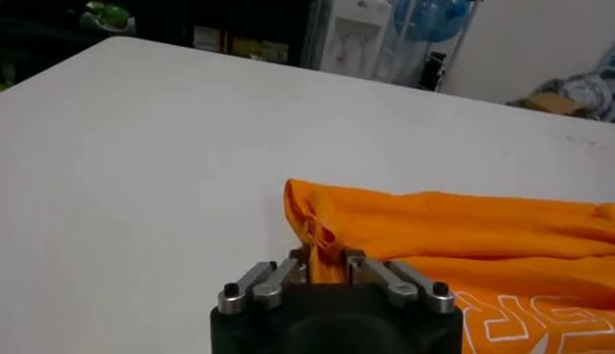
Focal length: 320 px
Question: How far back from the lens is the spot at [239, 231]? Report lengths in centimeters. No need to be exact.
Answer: 23cm

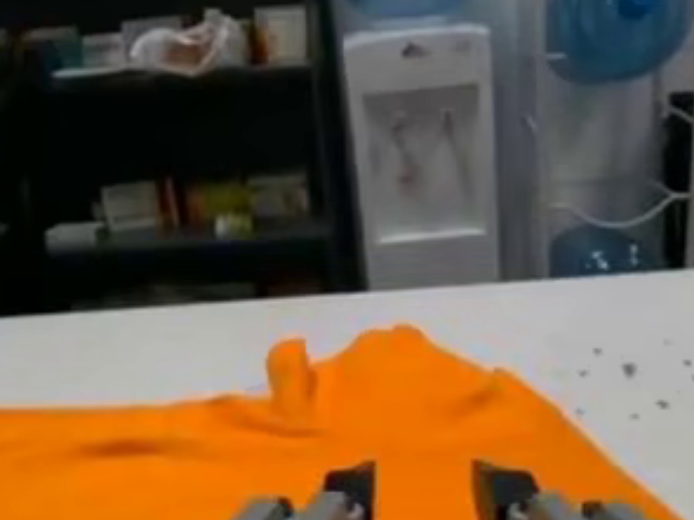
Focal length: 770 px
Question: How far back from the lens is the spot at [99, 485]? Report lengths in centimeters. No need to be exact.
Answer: 43cm

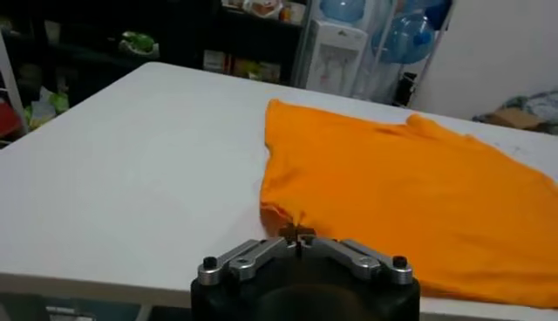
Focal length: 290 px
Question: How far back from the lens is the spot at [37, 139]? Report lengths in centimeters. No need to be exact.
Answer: 35cm

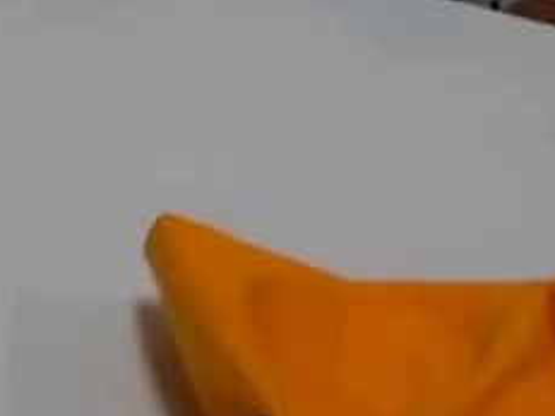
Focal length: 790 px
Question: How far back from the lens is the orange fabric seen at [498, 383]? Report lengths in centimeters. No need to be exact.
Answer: 30cm

